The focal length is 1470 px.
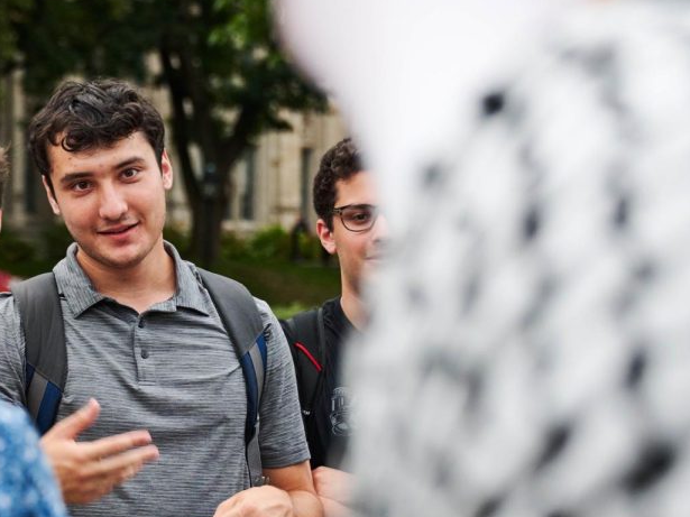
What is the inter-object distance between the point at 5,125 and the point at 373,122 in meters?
39.9

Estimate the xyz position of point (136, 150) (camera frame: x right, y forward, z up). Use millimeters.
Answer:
(-514, 3610, 266)

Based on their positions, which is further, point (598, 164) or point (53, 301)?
point (53, 301)

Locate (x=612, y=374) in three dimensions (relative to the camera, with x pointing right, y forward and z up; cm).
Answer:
(15, 86, -7)

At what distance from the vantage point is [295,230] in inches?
1531

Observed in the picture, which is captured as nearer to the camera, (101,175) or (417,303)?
(417,303)

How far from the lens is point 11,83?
38.1 m

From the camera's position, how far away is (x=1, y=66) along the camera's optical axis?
27254mm

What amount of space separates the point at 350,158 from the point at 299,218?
41.2 metres

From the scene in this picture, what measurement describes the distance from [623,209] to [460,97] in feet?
0.62

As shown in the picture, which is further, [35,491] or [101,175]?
[101,175]

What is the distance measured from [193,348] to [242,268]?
93.5 ft

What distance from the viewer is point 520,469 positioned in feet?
2.84

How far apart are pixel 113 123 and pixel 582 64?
269 centimetres

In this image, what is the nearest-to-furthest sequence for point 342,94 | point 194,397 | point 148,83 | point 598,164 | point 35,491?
1. point 598,164
2. point 342,94
3. point 35,491
4. point 194,397
5. point 148,83

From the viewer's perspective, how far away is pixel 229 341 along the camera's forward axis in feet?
11.4

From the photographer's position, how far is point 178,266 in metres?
3.59

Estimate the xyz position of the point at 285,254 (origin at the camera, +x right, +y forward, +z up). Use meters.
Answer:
(-1.60, 39.51, 0.12)

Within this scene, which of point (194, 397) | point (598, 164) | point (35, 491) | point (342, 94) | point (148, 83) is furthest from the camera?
point (148, 83)

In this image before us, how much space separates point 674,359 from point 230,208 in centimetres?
4562

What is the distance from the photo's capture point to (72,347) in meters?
3.32

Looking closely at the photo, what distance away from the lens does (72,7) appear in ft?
84.4

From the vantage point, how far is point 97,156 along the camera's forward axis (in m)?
3.57
